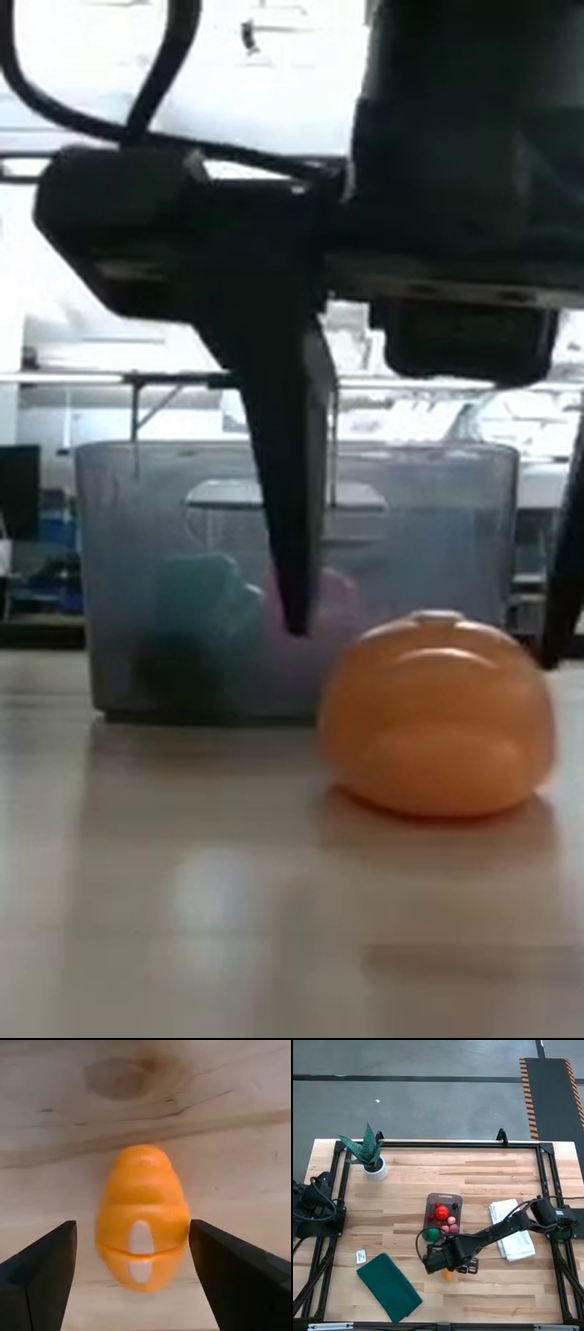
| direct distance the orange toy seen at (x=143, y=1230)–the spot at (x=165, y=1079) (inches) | 2.4 |
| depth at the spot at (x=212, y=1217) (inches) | 5.3 |
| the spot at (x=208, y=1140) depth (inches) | 4.7 |
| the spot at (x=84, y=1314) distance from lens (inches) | 6.5 |
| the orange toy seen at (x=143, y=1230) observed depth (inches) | 4.1 |
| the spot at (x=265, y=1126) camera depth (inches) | 4.6 |
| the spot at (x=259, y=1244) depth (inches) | 5.6 |
